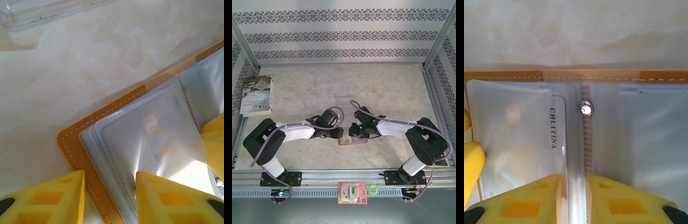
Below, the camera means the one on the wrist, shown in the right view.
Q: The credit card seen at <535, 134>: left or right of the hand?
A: left
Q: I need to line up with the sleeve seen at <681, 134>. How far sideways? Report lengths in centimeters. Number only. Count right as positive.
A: +3.8
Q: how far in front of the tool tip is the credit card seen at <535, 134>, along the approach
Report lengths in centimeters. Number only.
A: 2.1
